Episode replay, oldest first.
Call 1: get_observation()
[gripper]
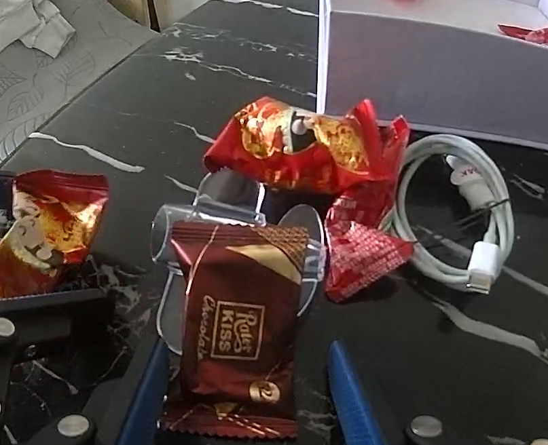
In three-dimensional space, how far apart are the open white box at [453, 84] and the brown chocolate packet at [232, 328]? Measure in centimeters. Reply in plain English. Straight-line distance, the open white box at [453, 84] to the brown chocolate packet at [232, 328]: 14.4 centimeters.
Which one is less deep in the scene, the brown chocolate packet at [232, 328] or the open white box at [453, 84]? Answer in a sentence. From the camera's viewpoint, the closer of the brown chocolate packet at [232, 328] and the open white box at [453, 84] is the brown chocolate packet.
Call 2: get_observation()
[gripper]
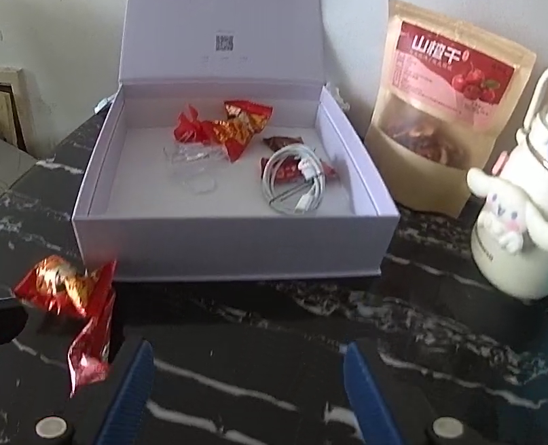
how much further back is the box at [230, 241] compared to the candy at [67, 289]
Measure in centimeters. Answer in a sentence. The range offset of the box at [230, 241] beyond the candy at [67, 289] is 4.3 centimeters.
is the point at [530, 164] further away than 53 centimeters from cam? No.
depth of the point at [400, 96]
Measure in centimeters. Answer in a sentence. The picture puts the point at [400, 96] at a depth of 36.0 centimeters.
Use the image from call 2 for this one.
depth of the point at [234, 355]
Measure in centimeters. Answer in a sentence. As far as I can tell, the point at [234, 355] is 25.3 centimeters from the camera.
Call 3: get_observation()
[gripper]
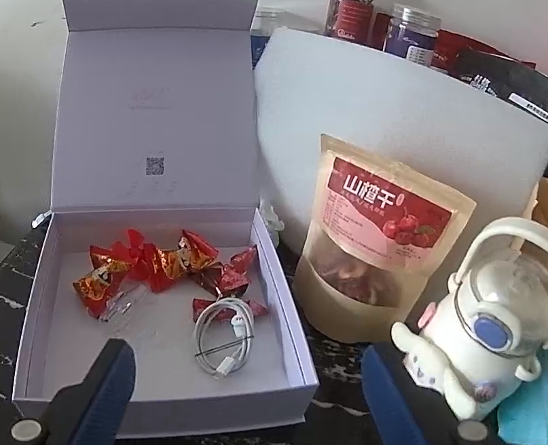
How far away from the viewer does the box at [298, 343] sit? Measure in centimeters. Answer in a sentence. The camera sees the box at [298, 343] at a depth of 33.0 centimeters.
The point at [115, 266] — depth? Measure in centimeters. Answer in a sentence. The point at [115, 266] has a depth from the camera of 36.7 centimeters.
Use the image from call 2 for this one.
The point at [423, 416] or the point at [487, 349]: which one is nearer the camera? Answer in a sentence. Of the point at [423, 416] and the point at [487, 349], nearest the camera position is the point at [423, 416].
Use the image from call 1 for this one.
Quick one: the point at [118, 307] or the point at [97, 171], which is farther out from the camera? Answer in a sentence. Of the point at [97, 171] and the point at [118, 307], the one farther from the camera is the point at [97, 171].
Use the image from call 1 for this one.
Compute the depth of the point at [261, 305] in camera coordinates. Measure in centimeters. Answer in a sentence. The camera sees the point at [261, 305] at a depth of 12.2 centimeters.
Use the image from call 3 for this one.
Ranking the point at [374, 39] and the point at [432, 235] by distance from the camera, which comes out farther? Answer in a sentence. Of the point at [374, 39] and the point at [432, 235], the one farther from the camera is the point at [374, 39].
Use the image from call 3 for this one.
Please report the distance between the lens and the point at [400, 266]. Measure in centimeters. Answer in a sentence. Looking through the camera, the point at [400, 266] is about 34.7 centimeters away.
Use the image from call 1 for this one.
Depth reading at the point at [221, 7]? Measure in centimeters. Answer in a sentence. The estimated depth of the point at [221, 7] from the camera is 29.2 centimeters.
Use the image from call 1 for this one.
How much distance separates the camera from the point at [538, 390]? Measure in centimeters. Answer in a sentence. The distance from the camera to the point at [538, 390] is 11.8 centimeters.
